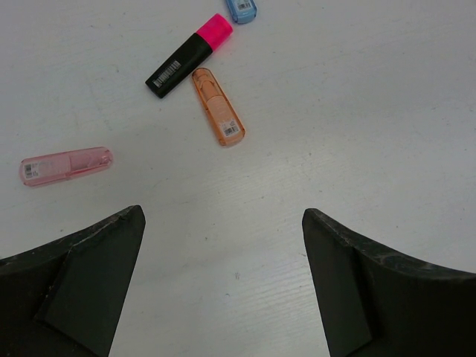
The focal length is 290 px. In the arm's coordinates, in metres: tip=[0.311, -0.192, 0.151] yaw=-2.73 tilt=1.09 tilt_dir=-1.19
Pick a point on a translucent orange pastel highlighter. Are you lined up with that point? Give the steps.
Translucent orange pastel highlighter: at (228, 129)
Going straight down, the gripper lands at: (220, 227)
Error right in the picture ≈ 0.006 m
Error up in the picture ≈ 0.092 m
Picture right, in the arm's axes = (cos(yaw), sin(yaw)) = (cos(-2.73), sin(-2.73)) = (-0.916, -0.400)
Picture up, in the arm's axes = (-sin(yaw), cos(yaw)) = (0.400, -0.916)
Move = error right × picture right + error up × picture up = 0.006 × (-0.916, -0.400) + 0.092 × (0.400, -0.916) = (0.031, -0.087) m
New position = tip + move = (0.311, -0.192) + (0.031, -0.087) = (0.342, -0.279) m
Distance to move = √(0.031² + (-0.087)²) = 0.092 m
Lined up (within 0.02 m)? 0.092 ≥ 0.02, so no
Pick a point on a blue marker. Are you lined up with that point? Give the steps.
Blue marker: at (242, 16)
Going straight down, the gripper lands at: (220, 227)
Error right in the picture ≈ 0.020 m
Error up in the picture ≈ 0.217 m
Picture right, in the arm's axes = (cos(yaw), sin(yaw)) = (cos(-2.73), sin(-2.73)) = (-0.916, -0.400)
Picture up, in the arm's axes = (-sin(yaw), cos(yaw)) = (0.400, -0.916)
Move = error right × picture right + error up × picture up = 0.020 × (-0.916, -0.400) + 0.217 × (0.400, -0.916) = (0.068, -0.207) m
New position = tip + move = (0.311, -0.192) + (0.068, -0.207) = (0.379, -0.399) m
Distance to move = √(0.068² + (-0.207)²) = 0.218 m
Lined up (within 0.02 m)? 0.218 ≥ 0.02, so no
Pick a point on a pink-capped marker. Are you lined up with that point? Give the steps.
Pink-capped marker: at (48, 169)
Going straight down, the gripper lands at: (220, 227)
Error right in the picture ≈ -0.163 m
Error up in the picture ≈ 0.052 m
Picture right, in the arm's axes = (cos(yaw), sin(yaw)) = (cos(-2.73), sin(-2.73)) = (-0.916, -0.400)
Picture up, in the arm's axes = (-sin(yaw), cos(yaw)) = (0.400, -0.916)
Move = error right × picture right + error up × picture up = -0.163 × (-0.916, -0.400) + 0.052 × (0.400, -0.916) = (0.170, 0.018) m
New position = tip + move = (0.311, -0.192) + (0.170, 0.018) = (0.481, -0.174) m
Distance to move = √(0.170² + 0.018²) = 0.171 m
Lined up (within 0.02 m)? 0.171 ≥ 0.02, so no
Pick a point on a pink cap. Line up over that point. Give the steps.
Pink cap: at (217, 30)
Going straight down, the gripper lands at: (220, 227)
Error right in the picture ≈ -0.006 m
Error up in the picture ≈ 0.197 m
Picture right, in the arm's axes = (cos(yaw), sin(yaw)) = (cos(-2.73), sin(-2.73)) = (-0.916, -0.400)
Picture up, in the arm's axes = (-sin(yaw), cos(yaw)) = (0.400, -0.916)
Move = error right × picture right + error up × picture up = -0.006 × (-0.916, -0.400) + 0.197 × (0.400, -0.916) = (0.084, -0.178) m
New position = tip + move = (0.311, -0.192) + (0.084, -0.178) = (0.395, -0.370) m
Distance to move = √(0.084² + (-0.178)²) = 0.197 m
Lined up before the move (within 0.02 m)? 0.197 ≥ 0.02, so no
